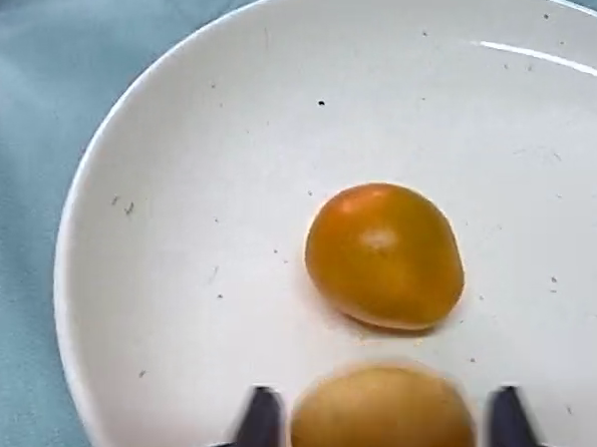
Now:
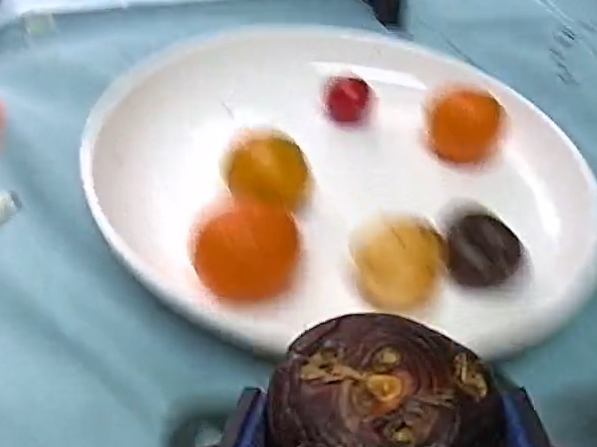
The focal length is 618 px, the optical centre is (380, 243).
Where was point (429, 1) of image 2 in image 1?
out of view
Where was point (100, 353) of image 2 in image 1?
out of view
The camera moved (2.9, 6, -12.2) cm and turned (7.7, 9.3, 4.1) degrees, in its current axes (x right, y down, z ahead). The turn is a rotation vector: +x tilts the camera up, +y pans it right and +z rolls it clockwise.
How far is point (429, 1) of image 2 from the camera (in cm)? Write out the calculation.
Match in image 1: out of view, so can't triangulate
Depth by eye ≈ 52.8 cm
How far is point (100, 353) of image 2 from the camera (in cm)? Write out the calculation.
Match in image 1: out of view, so can't triangulate
Depth by eye ≈ 22.0 cm
